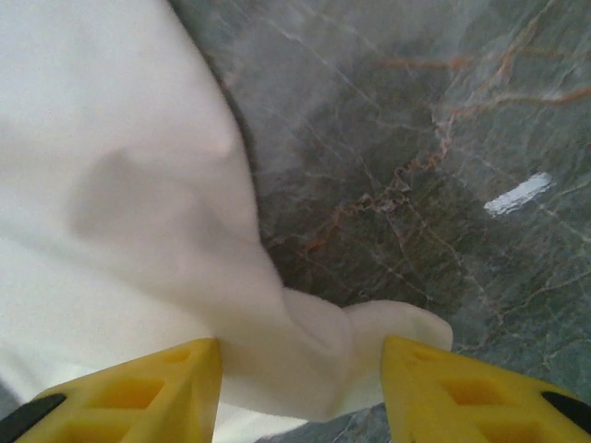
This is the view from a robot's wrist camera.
Question: how much sideways and how much vertical for the gripper to target the white cloth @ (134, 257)
Answer: 4.7 centimeters left and 1.8 centimeters up

Question: How far forward of the tool tip is the white cloth, along the tool axis?
Answer: 1.8 centimeters

